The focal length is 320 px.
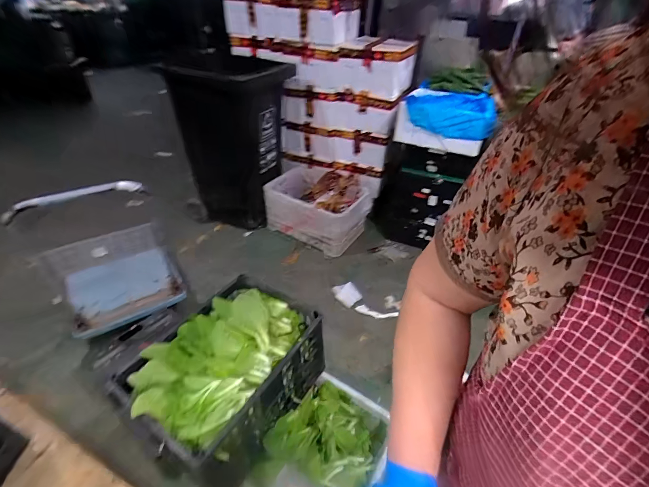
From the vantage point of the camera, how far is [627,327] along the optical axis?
16.4 centimetres

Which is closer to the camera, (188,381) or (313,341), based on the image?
(188,381)

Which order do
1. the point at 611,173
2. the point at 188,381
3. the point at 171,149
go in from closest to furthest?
1. the point at 611,173
2. the point at 188,381
3. the point at 171,149

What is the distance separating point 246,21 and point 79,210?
1350 millimetres

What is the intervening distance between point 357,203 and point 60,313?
4.838 feet

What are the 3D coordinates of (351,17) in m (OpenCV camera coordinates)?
(0.128, -1.054, 1.515)

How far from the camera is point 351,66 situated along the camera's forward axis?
1514 millimetres

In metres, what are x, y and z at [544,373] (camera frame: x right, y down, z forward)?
(0.132, 0.078, 0.193)

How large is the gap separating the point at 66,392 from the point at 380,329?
127.3 centimetres

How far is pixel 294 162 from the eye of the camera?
2.00 meters

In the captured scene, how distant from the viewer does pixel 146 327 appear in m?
1.33

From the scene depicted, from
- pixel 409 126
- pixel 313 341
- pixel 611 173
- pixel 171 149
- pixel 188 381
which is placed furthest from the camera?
pixel 171 149

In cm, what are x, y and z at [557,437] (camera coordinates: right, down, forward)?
(13.5, 11.2, 18.7)

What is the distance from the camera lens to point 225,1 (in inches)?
55.01

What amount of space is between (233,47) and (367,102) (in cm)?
70.7

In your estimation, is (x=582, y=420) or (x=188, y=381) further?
(x=188, y=381)

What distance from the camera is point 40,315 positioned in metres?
1.32

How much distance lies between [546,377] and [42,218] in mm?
2314

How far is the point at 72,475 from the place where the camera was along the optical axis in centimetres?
93.0

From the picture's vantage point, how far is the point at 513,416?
0.693 ft

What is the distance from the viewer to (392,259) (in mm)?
1896

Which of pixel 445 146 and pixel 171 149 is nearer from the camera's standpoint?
pixel 445 146

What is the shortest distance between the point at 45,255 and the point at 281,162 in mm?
1212
